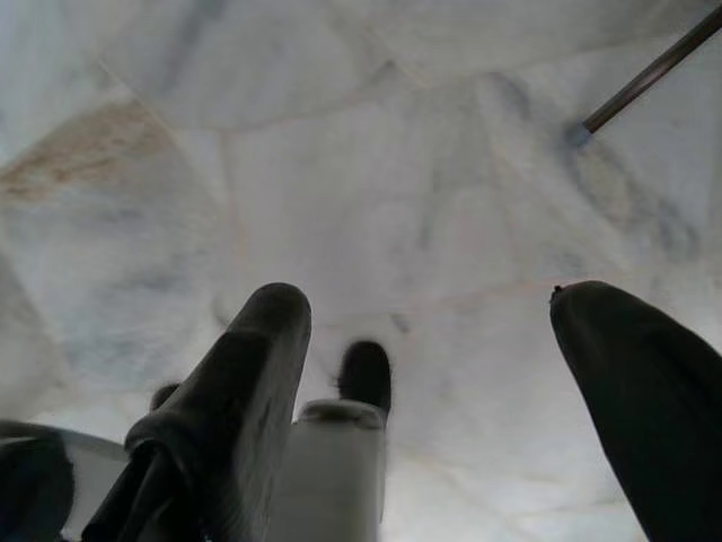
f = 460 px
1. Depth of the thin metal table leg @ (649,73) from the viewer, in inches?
21.3 inches
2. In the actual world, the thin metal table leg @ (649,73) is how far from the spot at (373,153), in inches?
13.9 inches
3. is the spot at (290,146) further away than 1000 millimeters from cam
nope
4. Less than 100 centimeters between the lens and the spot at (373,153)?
yep
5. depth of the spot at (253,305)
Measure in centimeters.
9.2 centimeters
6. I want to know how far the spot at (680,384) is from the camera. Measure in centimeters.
6.5 centimeters
